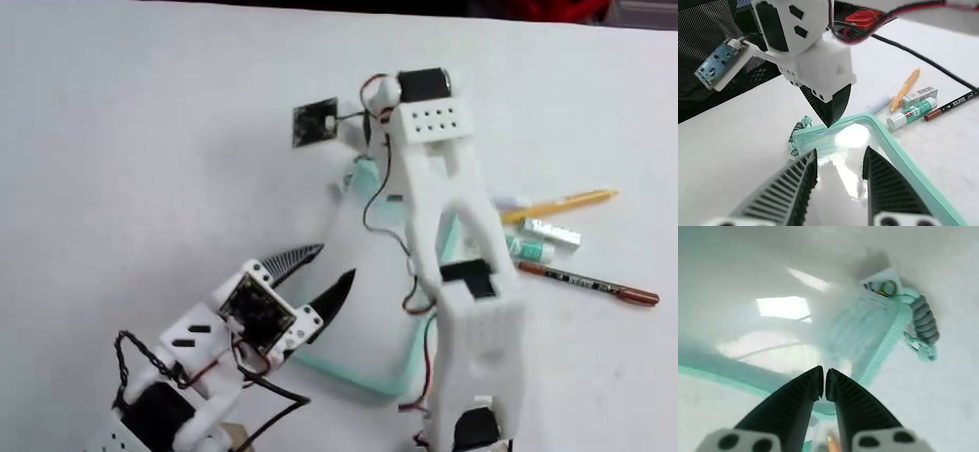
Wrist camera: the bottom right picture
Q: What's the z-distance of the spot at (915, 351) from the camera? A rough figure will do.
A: Looks like 21 centimetres.
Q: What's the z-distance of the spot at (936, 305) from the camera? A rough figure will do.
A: Looks like 19 centimetres.
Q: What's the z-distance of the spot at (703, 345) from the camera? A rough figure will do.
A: Looks like 20 centimetres.
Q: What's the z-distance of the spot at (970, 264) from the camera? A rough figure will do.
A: Looks like 17 centimetres.
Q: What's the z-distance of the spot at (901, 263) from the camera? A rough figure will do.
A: Looks like 17 centimetres.
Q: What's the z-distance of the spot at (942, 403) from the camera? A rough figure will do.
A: Looks like 24 centimetres.
